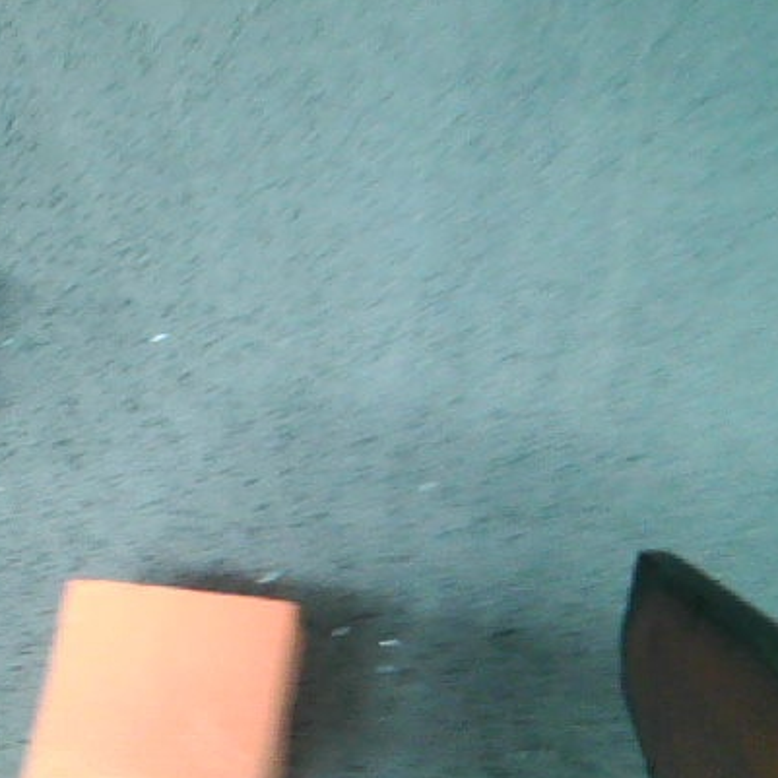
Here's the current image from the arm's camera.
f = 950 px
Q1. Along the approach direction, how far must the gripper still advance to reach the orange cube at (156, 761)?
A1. 8.2 cm

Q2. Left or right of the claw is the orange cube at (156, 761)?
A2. left

